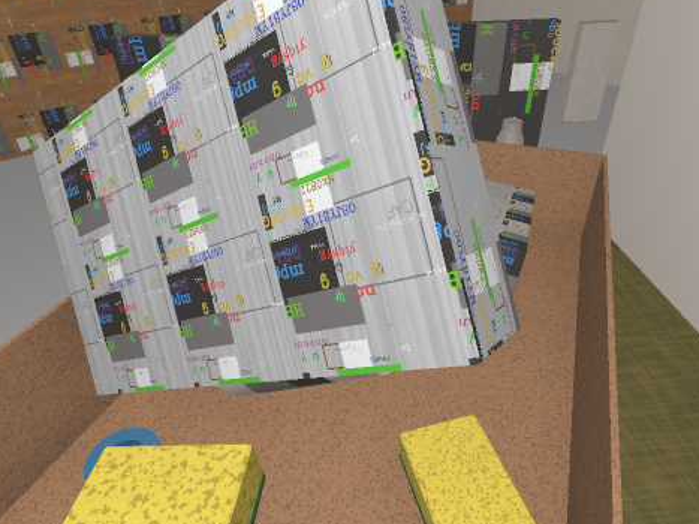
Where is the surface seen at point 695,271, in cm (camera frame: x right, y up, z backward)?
(46.9, -1.3, -64.9)

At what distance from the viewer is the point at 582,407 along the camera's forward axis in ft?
1.224

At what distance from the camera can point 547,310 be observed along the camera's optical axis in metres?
0.532

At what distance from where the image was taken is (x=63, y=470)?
0.402m

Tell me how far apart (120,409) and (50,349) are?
0.310ft

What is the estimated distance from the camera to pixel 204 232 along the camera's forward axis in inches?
11.22

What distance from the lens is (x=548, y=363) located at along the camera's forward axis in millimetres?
469

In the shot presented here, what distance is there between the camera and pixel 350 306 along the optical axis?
0.757 ft

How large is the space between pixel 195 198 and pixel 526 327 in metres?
0.371

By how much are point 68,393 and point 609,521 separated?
39.7cm

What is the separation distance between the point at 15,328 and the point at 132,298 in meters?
1.600

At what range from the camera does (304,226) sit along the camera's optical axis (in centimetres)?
24.0

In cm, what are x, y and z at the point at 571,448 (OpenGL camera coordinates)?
(18.0, -15.1, -39.0)

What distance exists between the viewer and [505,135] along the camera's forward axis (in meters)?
0.756

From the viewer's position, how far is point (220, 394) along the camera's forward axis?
0.458m

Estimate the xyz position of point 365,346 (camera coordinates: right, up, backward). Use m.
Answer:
(0.008, -0.039, -0.229)

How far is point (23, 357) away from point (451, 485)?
0.321 metres
